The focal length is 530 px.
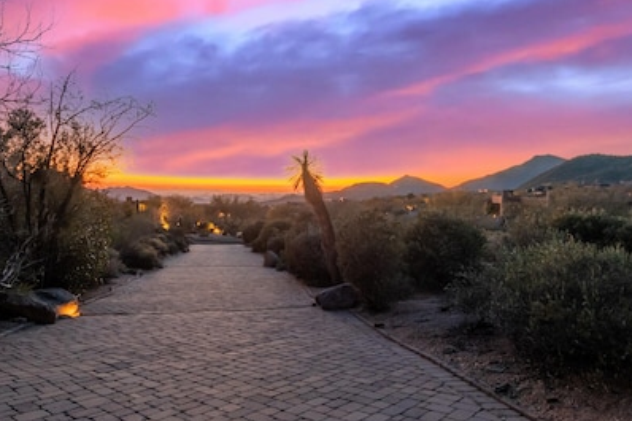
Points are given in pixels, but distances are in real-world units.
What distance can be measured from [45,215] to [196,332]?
17.8 feet

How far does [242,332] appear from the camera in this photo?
8.60m

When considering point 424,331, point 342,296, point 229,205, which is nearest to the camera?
point 424,331

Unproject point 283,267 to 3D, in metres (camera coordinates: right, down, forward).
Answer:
(-1.07, 1.88, 17.71)

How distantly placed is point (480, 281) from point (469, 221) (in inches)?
209

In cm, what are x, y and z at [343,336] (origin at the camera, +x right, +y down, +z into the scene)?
(44, 196, 844)

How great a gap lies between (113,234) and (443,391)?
46.4 feet

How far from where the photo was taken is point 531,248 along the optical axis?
7.87 metres

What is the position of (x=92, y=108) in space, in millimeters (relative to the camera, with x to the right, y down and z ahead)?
(-5313, -2429, 12660)

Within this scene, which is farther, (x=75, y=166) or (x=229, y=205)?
(x=229, y=205)

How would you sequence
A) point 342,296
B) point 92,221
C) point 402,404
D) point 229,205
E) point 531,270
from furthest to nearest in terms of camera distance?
point 229,205, point 92,221, point 342,296, point 531,270, point 402,404

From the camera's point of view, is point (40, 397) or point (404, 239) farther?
point (404, 239)

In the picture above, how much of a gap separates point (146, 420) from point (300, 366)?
2227mm

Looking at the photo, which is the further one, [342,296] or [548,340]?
[342,296]

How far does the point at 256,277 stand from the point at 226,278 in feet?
3.06

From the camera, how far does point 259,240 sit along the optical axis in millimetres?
24481

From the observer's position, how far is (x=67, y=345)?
7771mm

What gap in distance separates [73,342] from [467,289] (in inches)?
230

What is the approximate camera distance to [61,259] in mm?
11912

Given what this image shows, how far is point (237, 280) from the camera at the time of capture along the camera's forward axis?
15.2 metres

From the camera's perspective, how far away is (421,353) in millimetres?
7272

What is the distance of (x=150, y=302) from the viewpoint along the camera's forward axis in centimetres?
1156

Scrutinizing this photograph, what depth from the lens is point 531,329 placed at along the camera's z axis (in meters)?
5.71
